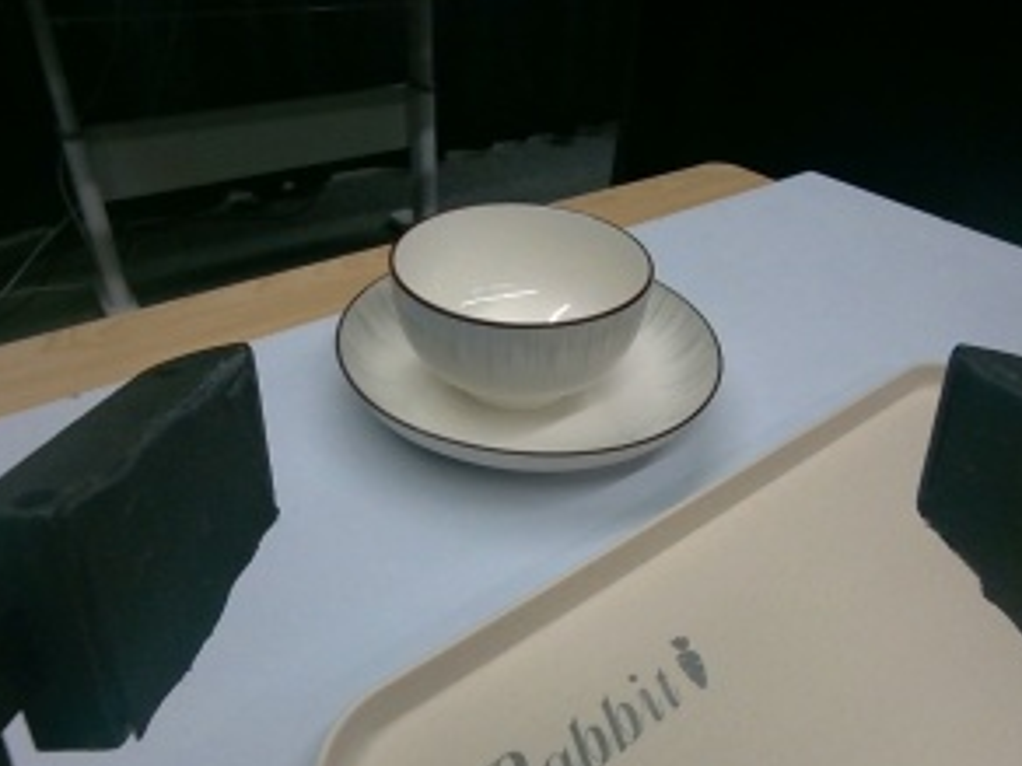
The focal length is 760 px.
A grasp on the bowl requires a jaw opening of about four inches.
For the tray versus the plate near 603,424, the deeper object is the plate.
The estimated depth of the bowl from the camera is fifteen inches.
